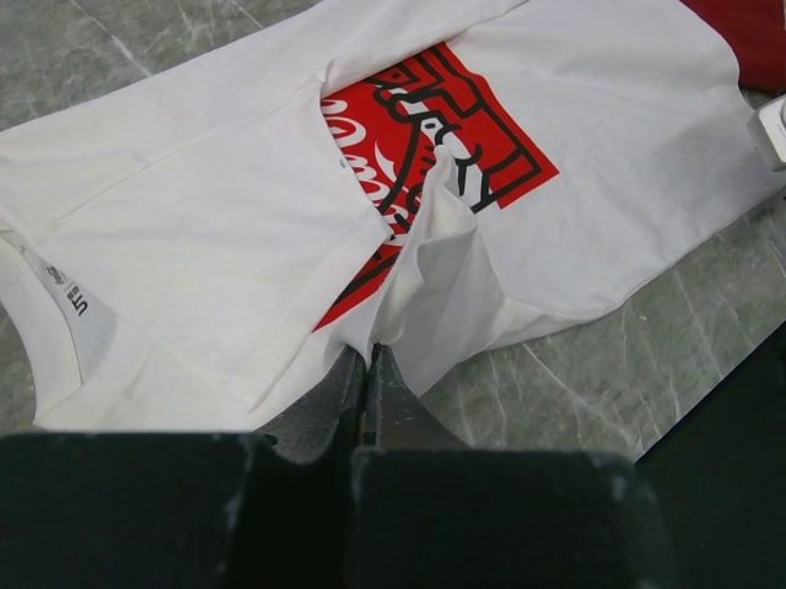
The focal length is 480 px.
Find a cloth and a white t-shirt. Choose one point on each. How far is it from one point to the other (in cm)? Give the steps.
Cloth: pixel (752, 27), depth ≈ 45.9 cm
White t-shirt: pixel (563, 144), depth ≈ 42.7 cm
Offset in the image plane ≈ 23.0 cm
Depth offset = 45.9 − 42.7 = 3.2 cm
Total distance = √(offset in the image plane² + depth offset²) = √(23.0² + 3.2²) = 23.2 cm
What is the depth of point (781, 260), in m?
0.413
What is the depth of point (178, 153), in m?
0.382
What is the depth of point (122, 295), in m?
0.344
